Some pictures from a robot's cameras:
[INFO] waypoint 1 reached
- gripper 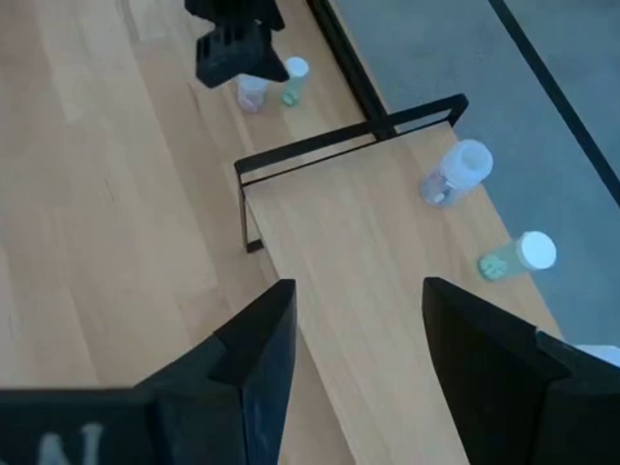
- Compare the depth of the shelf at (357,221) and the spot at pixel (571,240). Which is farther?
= spot at pixel (571,240)
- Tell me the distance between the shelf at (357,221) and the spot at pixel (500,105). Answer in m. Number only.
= 1.551
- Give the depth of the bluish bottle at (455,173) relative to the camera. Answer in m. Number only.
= 0.303
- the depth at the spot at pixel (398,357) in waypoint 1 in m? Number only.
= 0.310
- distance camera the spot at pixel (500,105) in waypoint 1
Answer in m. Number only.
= 1.624
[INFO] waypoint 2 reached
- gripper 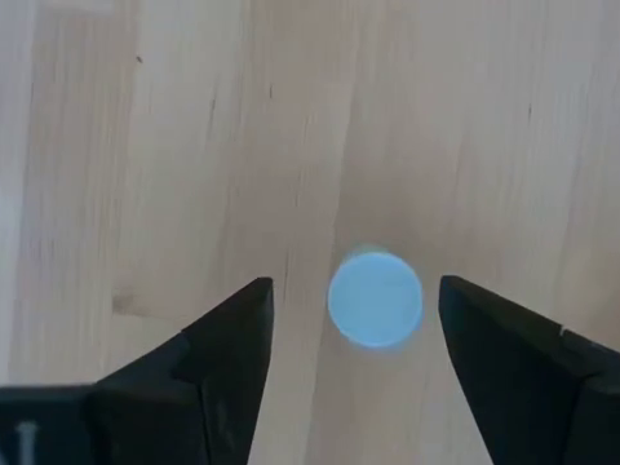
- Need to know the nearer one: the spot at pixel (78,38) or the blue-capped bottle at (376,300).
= blue-capped bottle at (376,300)
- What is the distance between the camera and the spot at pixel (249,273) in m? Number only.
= 0.181
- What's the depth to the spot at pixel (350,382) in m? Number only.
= 0.179
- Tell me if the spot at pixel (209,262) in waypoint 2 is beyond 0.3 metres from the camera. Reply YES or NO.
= NO
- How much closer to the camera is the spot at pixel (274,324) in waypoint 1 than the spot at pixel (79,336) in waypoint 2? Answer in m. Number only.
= 0.109
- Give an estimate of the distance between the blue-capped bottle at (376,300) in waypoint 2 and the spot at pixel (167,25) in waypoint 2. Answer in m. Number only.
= 0.148
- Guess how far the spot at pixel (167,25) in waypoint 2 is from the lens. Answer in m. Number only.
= 0.178
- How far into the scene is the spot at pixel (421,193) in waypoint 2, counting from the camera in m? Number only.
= 0.172
